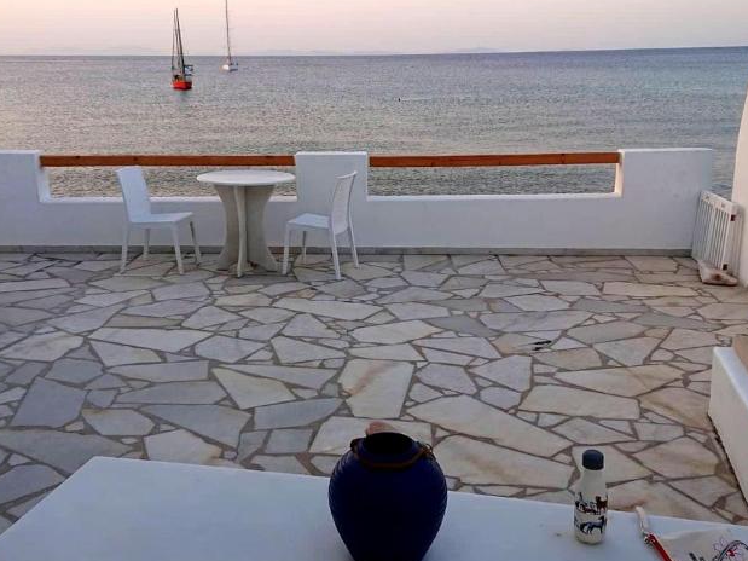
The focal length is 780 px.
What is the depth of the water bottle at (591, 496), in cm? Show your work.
Edge pixels: (591, 448), (591, 545)
Actual size ≈ 21.0 cm
Size in the image = 545 - 448 = 97 px
Distance from the camera = focal length * actual size / size in the image = 780 * 21.0 / 97 = 168.9 cm
